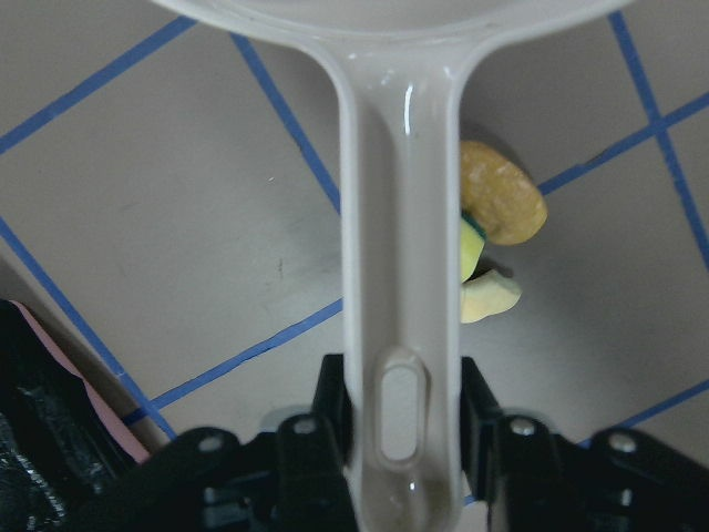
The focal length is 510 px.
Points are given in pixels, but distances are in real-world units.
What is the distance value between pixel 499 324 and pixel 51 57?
0.379 meters

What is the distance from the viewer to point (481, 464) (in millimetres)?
118

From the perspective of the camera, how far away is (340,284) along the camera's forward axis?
1.289 feet

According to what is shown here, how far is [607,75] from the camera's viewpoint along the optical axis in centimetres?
36.5

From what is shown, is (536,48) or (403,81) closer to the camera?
(403,81)

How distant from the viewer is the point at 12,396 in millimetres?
362

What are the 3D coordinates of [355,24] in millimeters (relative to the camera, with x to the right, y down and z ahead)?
(-1, -66, 141)

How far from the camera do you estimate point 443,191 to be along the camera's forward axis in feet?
0.457

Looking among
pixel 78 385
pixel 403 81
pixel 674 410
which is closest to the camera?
pixel 403 81

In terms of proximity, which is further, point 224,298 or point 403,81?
point 224,298

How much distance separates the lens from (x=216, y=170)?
0.363m

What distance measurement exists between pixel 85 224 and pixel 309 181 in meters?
0.169

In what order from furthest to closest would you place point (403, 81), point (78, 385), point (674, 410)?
point (674, 410) > point (78, 385) > point (403, 81)

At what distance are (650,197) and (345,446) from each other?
36.7cm

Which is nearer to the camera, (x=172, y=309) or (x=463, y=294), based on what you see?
(x=463, y=294)

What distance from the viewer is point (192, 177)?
363 mm

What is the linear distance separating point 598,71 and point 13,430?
0.483m

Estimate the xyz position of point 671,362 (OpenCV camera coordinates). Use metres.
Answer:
(0.264, 0.083, 0.433)

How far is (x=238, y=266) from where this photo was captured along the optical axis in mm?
384

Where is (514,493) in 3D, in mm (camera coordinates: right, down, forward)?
(26, 39, 87)

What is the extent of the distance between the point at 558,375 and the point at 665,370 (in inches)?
3.61

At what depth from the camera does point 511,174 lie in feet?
1.065
